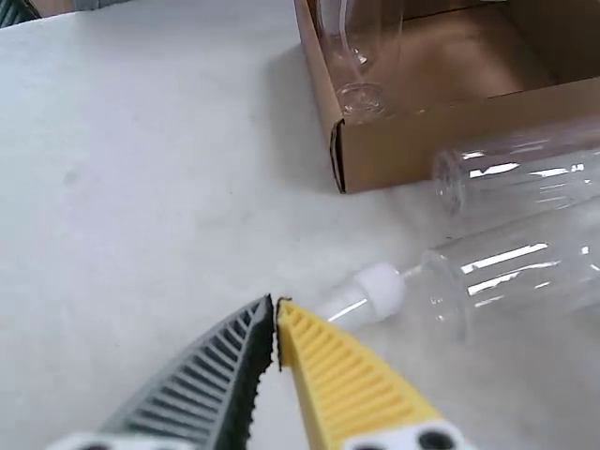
How do the spot at pixel (422, 69) and the spot at pixel (284, 398) compare, which is closer to the camera? Answer in a sentence.

The spot at pixel (422, 69) and the spot at pixel (284, 398) differ in depth, and the closer of them is the spot at pixel (284, 398).

Tell me the distance from the camera to the spot at pixel (300, 435). [cm] Answer in a sentence.

Relative to the camera, the spot at pixel (300, 435) sits at a depth of 20.7 cm.

Camera-to-spot at pixel (276, 279) range in cm? Answer in a sentence.

From where the picture was taken, the spot at pixel (276, 279) is about 24.8 cm away.

